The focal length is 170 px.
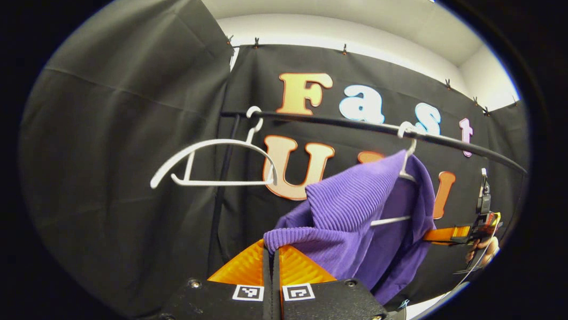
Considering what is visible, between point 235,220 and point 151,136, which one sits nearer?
point 151,136

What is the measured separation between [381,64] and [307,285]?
1.116 m

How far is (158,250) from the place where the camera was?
444 millimetres

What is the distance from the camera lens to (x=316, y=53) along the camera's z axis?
796 mm

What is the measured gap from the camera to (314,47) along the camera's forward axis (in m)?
0.804

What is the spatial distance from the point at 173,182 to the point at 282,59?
909 millimetres

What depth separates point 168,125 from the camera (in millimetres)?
491

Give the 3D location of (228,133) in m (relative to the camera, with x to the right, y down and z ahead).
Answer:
(-0.274, -0.147, 0.800)

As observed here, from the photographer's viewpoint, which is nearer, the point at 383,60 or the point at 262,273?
the point at 262,273

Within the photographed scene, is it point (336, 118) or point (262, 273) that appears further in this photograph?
point (336, 118)

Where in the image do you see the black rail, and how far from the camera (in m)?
(347, 123), 0.279 m

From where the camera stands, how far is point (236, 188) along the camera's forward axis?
84.0 centimetres

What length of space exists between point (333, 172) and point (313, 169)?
0.087 metres

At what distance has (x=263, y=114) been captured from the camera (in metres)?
0.348

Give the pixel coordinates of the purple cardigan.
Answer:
(359,215)

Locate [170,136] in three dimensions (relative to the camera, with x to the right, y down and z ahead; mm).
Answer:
(-406, -96, 510)

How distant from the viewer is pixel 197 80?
601 mm

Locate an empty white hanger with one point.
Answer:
[213,159]

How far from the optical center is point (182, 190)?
605 mm

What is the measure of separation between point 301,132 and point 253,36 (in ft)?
3.027
